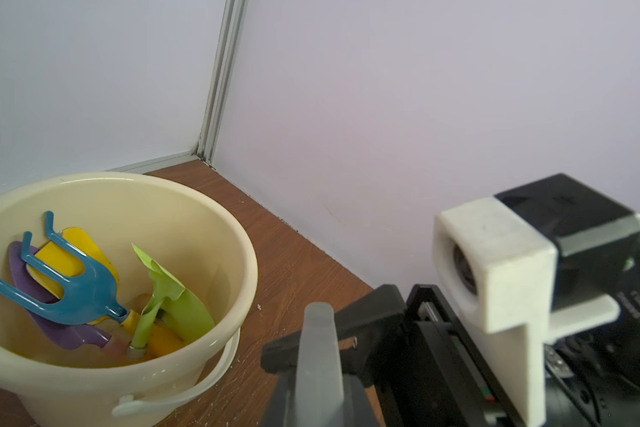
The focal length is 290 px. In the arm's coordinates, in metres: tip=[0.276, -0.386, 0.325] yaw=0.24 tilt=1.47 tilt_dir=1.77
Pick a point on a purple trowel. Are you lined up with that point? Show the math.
Purple trowel: pixel (60, 330)
Where the gripper would land if lowered vertically: (315, 379)
Gap right in the picture ~ -0.162 m
Gap up in the picture ~ 0.111 m
Picture right, in the arm's axes = (cos(yaw), sin(yaw)) = (cos(0.24), sin(0.24)) = (0.971, 0.238)
Picture up, in the arm's axes = (-sin(yaw), cos(yaw)) = (-0.238, 0.971)
Move = gap right * picture right + gap up * picture up = -0.162 * (0.971, 0.238) + 0.111 * (-0.238, 0.971) = (-0.184, 0.069) m
New position = tip + move = (0.276, -0.386) + (-0.184, 0.069) = (0.092, -0.317) m
Length of the move = sqrt((-0.184)**2 + 0.069**2) = 0.197 m
Lined up (within 0.02 m)? 0.197 >= 0.02, so no
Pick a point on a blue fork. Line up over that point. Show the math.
Blue fork: pixel (83, 291)
Where the gripper would land if lowered vertically: (315, 379)
Gap right in the picture ~ -0.159 m
Gap up in the picture ~ 0.137 m
Picture right, in the arm's axes = (cos(yaw), sin(yaw)) = (cos(0.24), sin(0.24)) = (0.971, 0.238)
Picture up, in the arm's axes = (-sin(yaw), cos(yaw)) = (-0.238, 0.971)
Move = gap right * picture right + gap up * picture up = -0.159 * (0.971, 0.238) + 0.137 * (-0.238, 0.971) = (-0.187, 0.095) m
New position = tip + move = (0.276, -0.386) + (-0.187, 0.095) = (0.089, -0.291) m
Length of the move = sqrt((-0.187)**2 + 0.095**2) = 0.210 m
Lined up before the move (within 0.02 m)? 0.210 >= 0.02, so no
